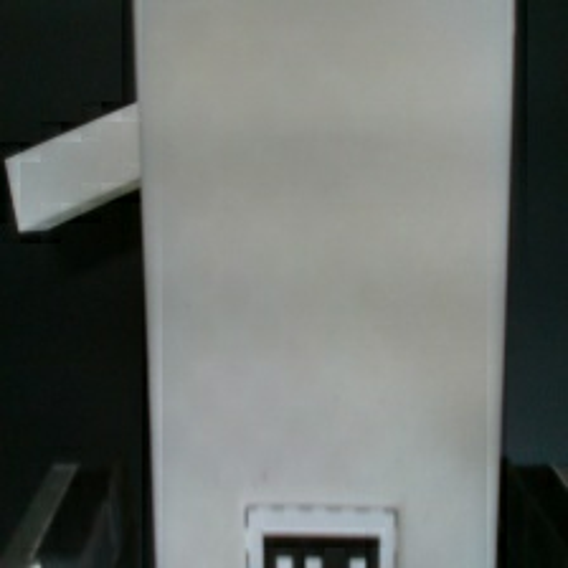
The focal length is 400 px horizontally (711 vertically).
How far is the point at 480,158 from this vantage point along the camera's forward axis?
0.061 meters

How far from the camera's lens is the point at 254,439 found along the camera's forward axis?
67mm

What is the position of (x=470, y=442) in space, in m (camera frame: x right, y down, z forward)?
(0.029, 0.015, 0.065)

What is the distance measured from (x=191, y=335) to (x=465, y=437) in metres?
0.045

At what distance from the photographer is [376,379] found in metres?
0.064

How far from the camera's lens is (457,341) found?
2.49 inches

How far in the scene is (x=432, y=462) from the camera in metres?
0.065

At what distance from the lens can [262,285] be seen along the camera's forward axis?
0.211 feet

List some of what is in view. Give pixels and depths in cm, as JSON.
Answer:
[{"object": "cabinet", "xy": [323, 254], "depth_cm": 6.3}]

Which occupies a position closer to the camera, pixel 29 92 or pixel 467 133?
pixel 467 133

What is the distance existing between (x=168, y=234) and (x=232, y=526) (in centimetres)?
3.0

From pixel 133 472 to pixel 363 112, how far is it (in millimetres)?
216

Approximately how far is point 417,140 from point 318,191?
0.015 metres

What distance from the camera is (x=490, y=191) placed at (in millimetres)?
61

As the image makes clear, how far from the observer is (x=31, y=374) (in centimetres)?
22.5

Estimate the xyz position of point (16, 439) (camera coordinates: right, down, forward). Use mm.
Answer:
(-153, 51, 226)

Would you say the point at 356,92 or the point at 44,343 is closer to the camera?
the point at 356,92

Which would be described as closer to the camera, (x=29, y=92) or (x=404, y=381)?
(x=404, y=381)
